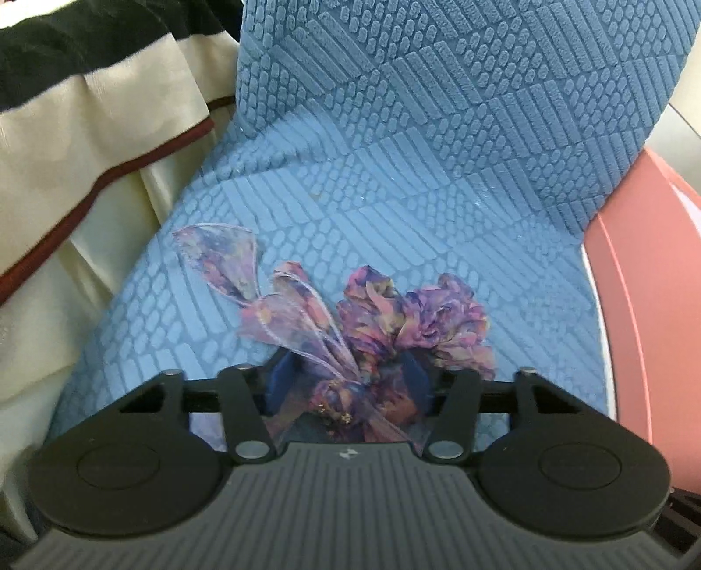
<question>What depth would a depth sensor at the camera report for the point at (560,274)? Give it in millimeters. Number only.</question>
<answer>259</answer>
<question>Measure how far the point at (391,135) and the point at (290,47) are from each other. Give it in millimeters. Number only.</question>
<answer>123</answer>
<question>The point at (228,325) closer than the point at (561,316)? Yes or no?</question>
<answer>yes</answer>
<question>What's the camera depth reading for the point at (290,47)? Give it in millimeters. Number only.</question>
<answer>213</answer>
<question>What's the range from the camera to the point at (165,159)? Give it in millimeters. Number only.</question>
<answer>216</answer>
